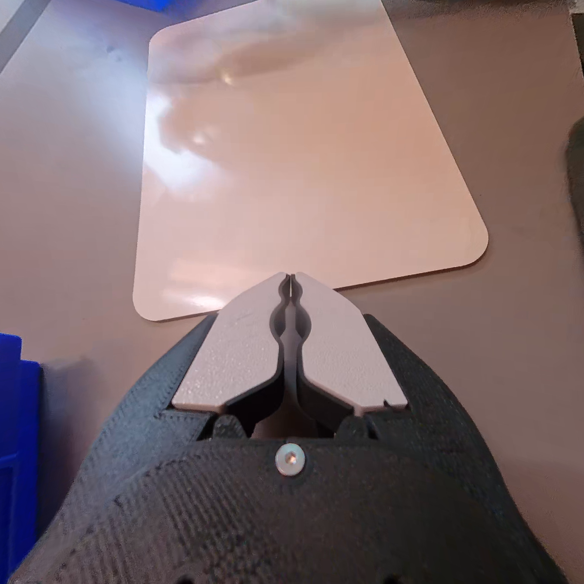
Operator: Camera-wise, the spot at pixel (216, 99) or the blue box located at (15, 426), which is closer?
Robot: The nearer one is the blue box located at (15, 426).
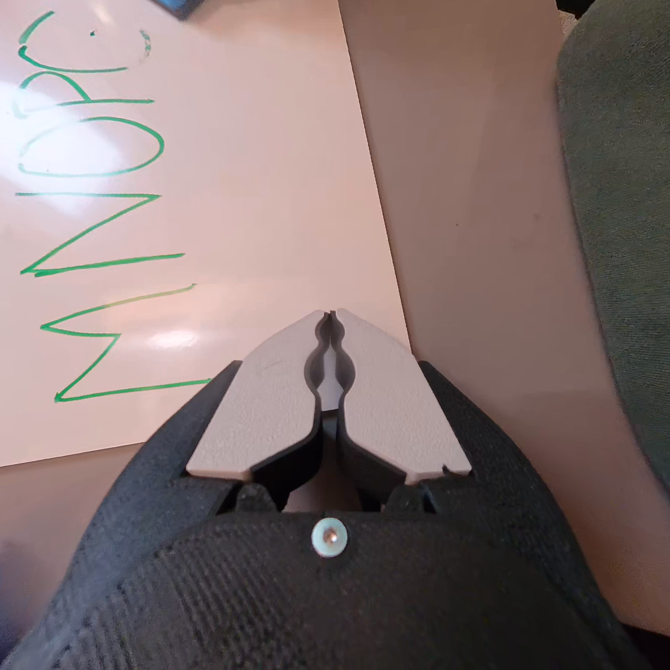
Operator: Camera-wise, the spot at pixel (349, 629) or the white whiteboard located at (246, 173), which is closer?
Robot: The nearer one is the spot at pixel (349, 629).
